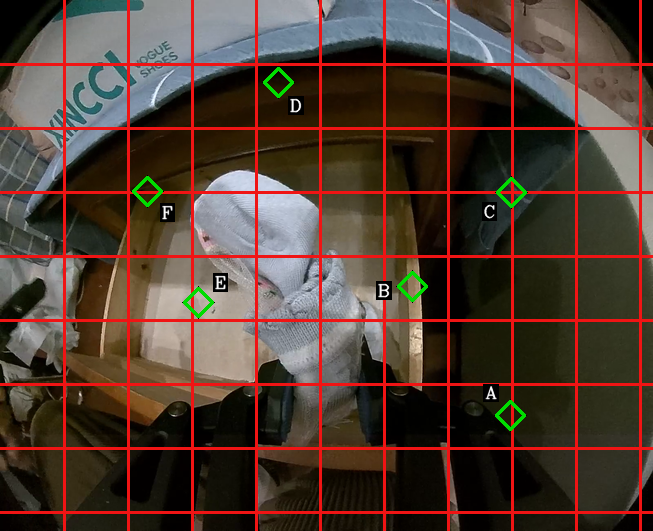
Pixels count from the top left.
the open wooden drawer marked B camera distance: 18.1cm.
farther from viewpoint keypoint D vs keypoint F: Keypoint F.
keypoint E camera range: 28.2cm.
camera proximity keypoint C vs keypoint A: Keypoint C.
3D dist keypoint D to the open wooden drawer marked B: 15.8cm.
